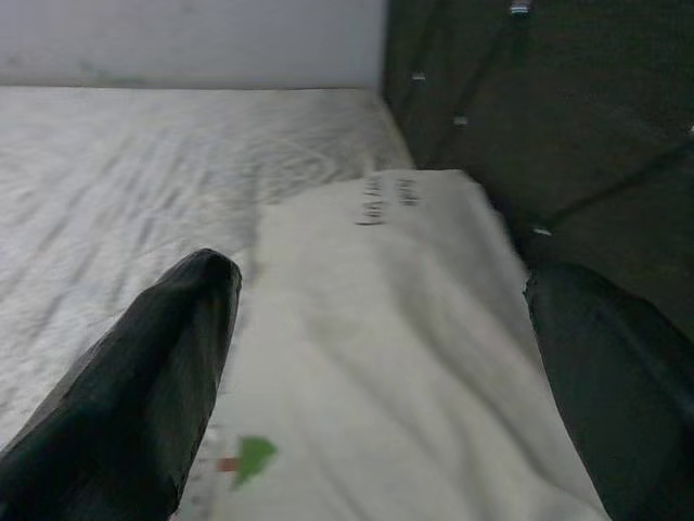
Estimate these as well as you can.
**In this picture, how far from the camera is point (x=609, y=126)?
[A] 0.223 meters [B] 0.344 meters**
B

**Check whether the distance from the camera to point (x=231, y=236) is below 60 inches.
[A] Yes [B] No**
A

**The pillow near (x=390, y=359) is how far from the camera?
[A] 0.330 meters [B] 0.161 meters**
A

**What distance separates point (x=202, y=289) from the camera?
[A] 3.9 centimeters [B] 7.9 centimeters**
B

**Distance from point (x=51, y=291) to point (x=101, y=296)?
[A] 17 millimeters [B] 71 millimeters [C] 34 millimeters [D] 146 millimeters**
B

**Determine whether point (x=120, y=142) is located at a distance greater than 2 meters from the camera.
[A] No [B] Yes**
A

